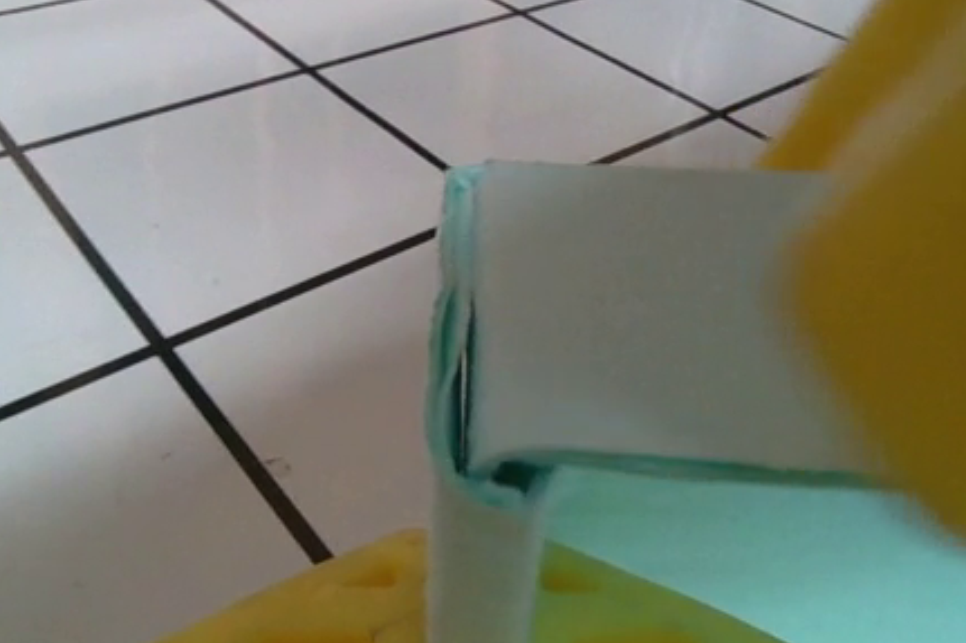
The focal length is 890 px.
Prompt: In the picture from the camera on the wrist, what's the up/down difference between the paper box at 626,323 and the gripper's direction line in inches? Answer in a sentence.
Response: The gripper's vertical error to the paper box at 626,323, expressed in its own frame, is 1.7 inches up.

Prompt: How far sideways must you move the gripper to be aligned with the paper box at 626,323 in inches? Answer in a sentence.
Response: Seen from the wrist camera, the paper box at 626,323 is offset from the fingertips by 0.4 inches to the right.

